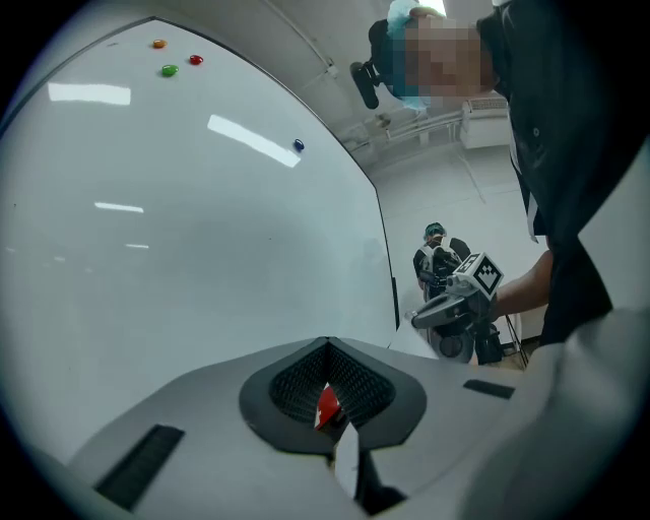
The distance from the surface at <429, 169> to the surface at <339, 129> is 4.9 feet.
From the viewpoint of this photo, the surface at <423, 161> is 6.5 feet away.
Along the camera's viewing axis, the surface at <294, 277> is 0.8 feet out.
The scene depth at the surface at <339, 129> is 5.3 feet.
